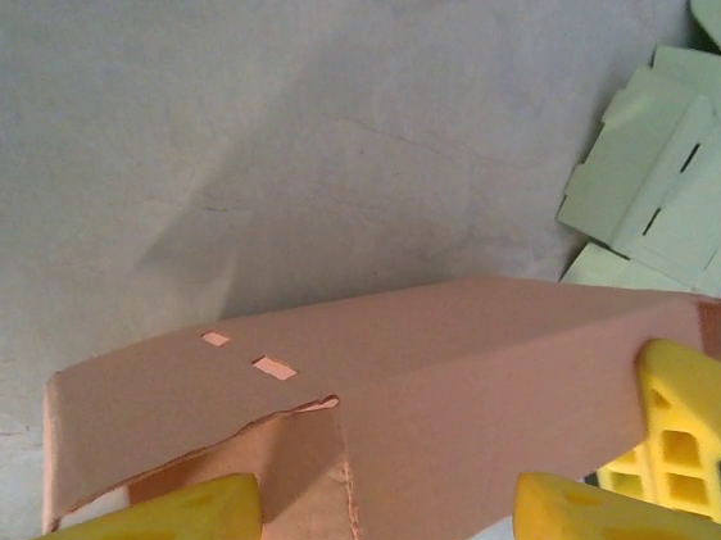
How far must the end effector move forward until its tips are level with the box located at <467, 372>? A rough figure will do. 1 inch
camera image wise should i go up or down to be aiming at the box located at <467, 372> up
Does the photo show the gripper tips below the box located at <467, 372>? yes
